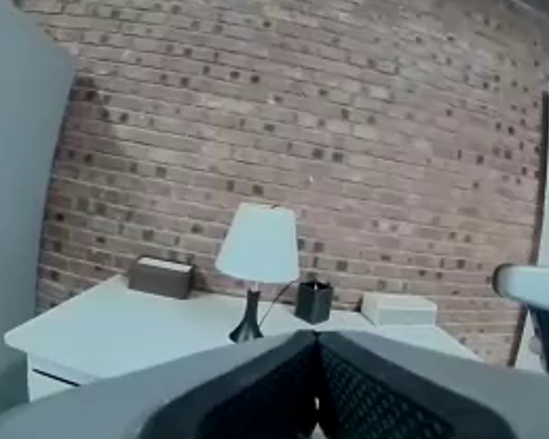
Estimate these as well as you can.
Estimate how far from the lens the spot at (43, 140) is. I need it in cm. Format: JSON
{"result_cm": 97.0}
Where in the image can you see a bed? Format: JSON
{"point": null}
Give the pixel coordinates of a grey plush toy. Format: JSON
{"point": null}
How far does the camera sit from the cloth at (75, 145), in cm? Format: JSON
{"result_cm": null}
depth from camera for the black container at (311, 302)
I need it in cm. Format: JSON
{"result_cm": 103.6}
